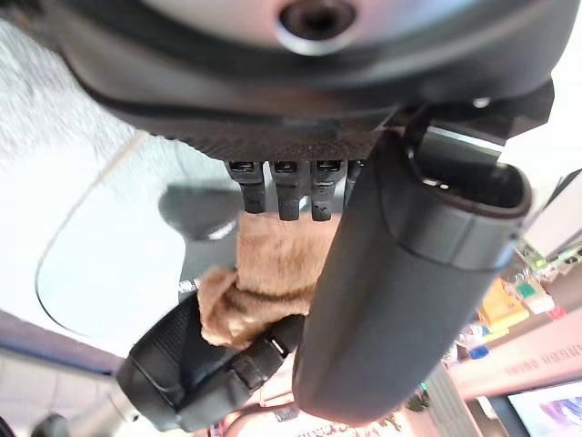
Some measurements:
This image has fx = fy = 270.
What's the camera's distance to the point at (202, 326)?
Roughly 0.217 m from the viewpoint.
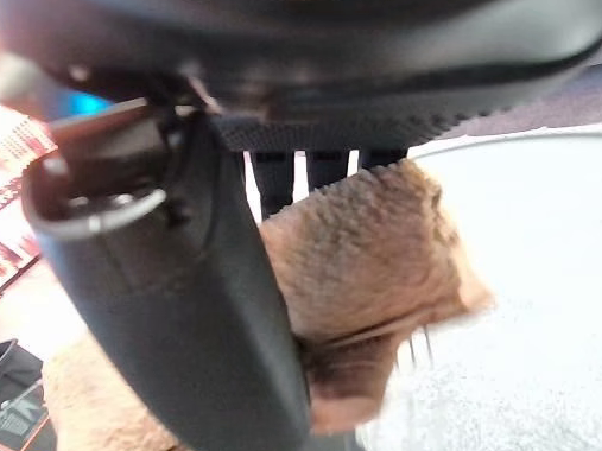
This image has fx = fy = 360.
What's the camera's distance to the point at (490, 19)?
Roughly 0.048 m from the viewpoint.
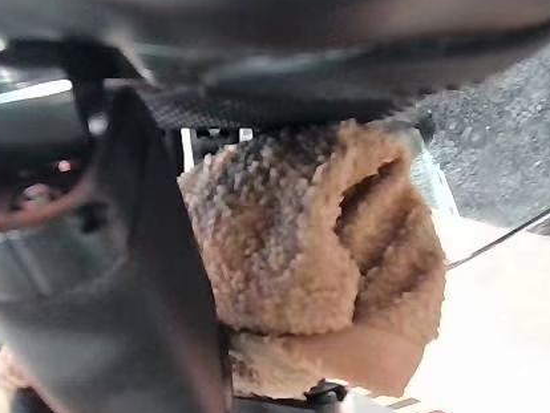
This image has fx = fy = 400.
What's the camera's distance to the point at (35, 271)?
Roughly 0.053 m from the viewpoint.
